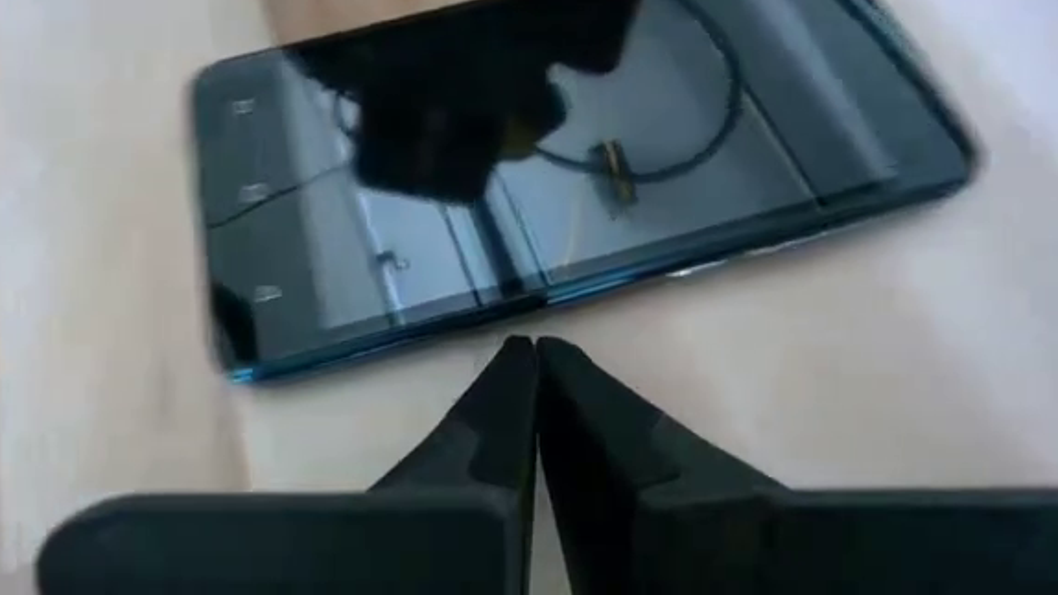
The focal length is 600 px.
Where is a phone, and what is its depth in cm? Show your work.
Pixel: (485, 159)
Endpoints: (205, 233), (908, 44)
Size in the image = √((908 − 205)² + (233 − 44)²) = 728 px
Real size ≈ 14.9 cm
Depth = focal length × real size ÷ size in the image = 600 × 14.9 ÷ 728 = 12.3 cm
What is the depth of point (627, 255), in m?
0.11
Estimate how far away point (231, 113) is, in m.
0.12
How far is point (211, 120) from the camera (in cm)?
12.5
